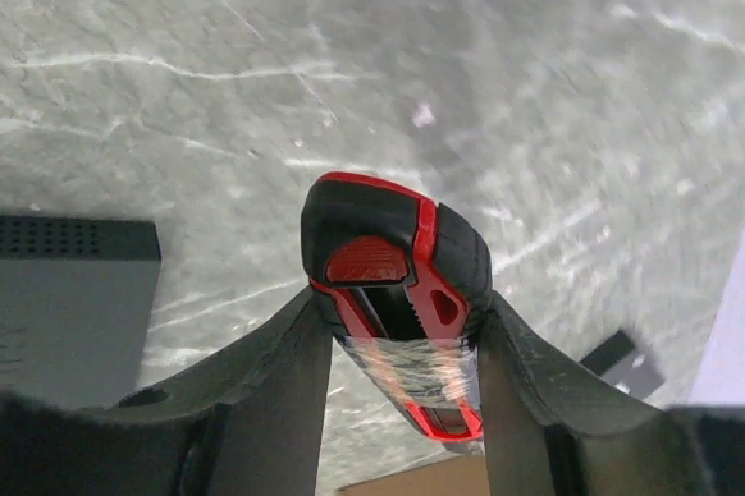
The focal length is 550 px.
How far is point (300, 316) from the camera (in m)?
0.12
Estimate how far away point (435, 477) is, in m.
0.54
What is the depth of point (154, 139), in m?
0.22
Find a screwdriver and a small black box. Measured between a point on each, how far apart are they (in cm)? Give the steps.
Screwdriver: at (393, 251), depth: about 10.7 cm
Small black box: at (23, 289), depth: about 20.4 cm
Offset across the image: about 14.6 cm
Depth offset = 20.4 - 10.7 = 9.7 cm
Total distance = sqrt(offset across the image^2 + depth offset^2) = sqrt(14.6^2 + 9.7^2) = 17.5 cm
